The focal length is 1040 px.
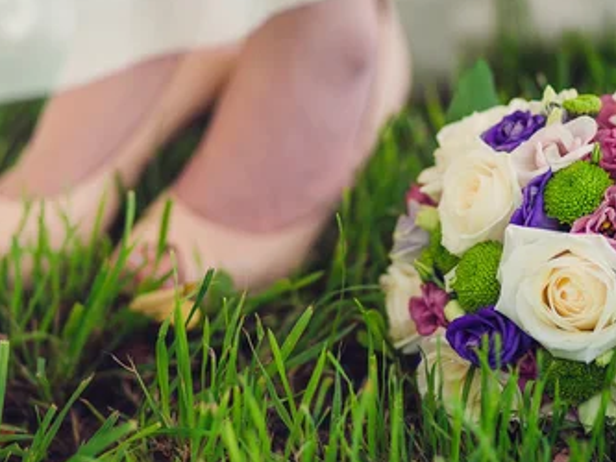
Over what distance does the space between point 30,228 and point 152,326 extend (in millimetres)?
196

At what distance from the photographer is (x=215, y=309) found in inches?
38.4

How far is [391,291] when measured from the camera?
87cm

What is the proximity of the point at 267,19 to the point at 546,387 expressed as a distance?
48cm

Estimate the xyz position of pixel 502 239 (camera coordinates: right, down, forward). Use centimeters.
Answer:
(15, 1, 78)

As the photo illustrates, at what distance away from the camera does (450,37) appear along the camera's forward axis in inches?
59.3

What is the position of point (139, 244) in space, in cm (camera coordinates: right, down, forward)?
(-17, 1, 104)

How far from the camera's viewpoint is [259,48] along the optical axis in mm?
1067

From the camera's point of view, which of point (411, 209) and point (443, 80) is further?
point (443, 80)

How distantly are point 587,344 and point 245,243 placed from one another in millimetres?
431

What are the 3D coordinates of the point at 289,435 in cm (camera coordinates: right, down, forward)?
(-1, 15, 79)

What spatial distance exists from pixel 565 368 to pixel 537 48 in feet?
2.61

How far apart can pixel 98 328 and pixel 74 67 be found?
0.94ft

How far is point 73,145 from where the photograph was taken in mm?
1125

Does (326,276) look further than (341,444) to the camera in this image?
Yes

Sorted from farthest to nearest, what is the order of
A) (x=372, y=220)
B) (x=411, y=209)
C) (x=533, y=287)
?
(x=372, y=220) > (x=411, y=209) > (x=533, y=287)

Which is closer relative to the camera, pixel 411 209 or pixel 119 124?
pixel 411 209

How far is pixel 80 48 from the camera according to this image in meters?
1.06

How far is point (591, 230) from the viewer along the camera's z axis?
2.39 ft

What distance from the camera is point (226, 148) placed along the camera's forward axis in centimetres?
106

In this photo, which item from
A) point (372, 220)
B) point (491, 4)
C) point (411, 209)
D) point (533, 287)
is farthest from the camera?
point (491, 4)

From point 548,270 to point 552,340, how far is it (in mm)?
48

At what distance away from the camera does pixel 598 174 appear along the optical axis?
29.4 inches
